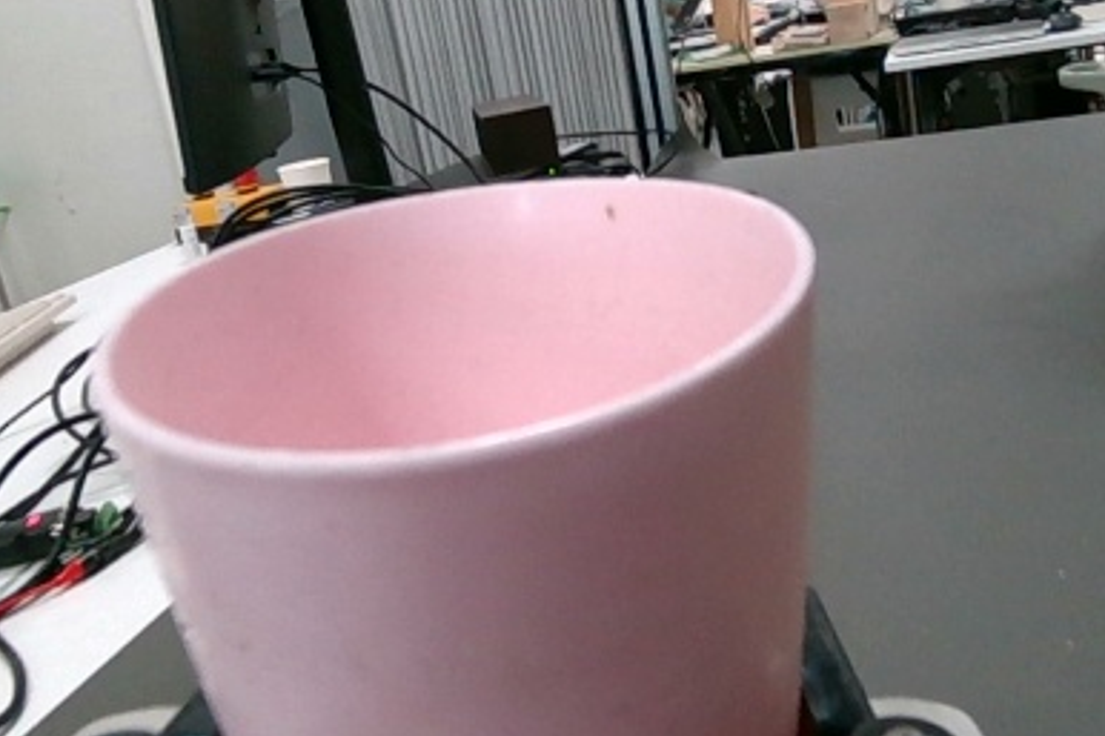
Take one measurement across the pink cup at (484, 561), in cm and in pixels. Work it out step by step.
True size ≈ 5.5 cm
Edge pixels: (158, 561), (805, 561)
Apparent size = 805 − 158 = 647 px
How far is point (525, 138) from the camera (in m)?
1.297
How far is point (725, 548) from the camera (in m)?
0.088
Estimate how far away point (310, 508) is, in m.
0.077
